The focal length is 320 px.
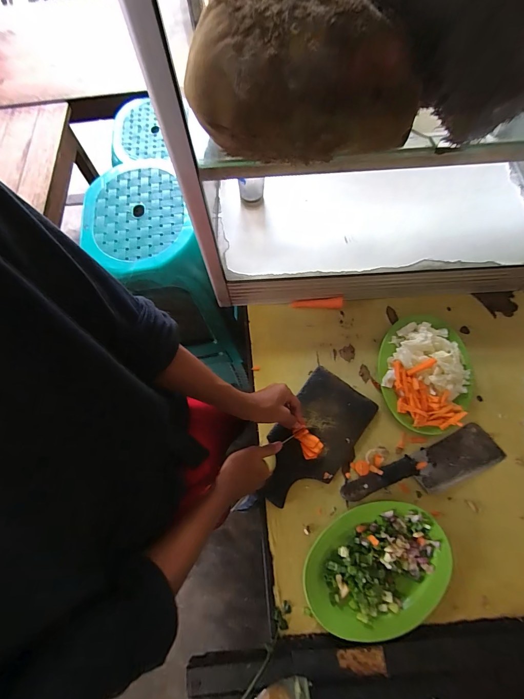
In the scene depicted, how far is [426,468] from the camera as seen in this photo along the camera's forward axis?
1.963 feet

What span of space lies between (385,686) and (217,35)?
0.858 metres

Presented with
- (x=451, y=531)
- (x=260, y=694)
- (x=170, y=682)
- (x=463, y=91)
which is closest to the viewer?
(x=463, y=91)

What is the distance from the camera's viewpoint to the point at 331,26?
0.309 metres

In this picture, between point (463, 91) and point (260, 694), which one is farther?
point (260, 694)

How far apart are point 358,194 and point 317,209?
93 millimetres

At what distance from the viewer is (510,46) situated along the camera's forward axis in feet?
1.097

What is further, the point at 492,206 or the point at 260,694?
the point at 492,206

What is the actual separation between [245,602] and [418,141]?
1530 mm

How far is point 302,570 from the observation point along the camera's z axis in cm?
55.0

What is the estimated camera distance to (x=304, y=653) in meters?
0.509

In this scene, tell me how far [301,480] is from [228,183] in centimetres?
64.0

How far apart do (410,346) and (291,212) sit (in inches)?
15.82

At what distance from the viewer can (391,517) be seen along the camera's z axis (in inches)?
22.18

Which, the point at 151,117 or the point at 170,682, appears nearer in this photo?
the point at 151,117

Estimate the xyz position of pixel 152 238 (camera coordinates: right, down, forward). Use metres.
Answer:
(-0.227, -0.230, 0.667)

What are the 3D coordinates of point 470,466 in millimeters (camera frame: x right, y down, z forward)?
(392, 219, 604)

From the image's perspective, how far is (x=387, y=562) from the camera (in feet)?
1.758

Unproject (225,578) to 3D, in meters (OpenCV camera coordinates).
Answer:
(-0.142, 0.895, 1.262)

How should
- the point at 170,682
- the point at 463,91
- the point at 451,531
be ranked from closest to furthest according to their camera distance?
the point at 463,91, the point at 451,531, the point at 170,682

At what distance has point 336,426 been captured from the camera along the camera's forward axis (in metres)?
0.621

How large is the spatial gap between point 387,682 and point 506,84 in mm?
809

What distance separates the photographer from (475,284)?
28.43 inches
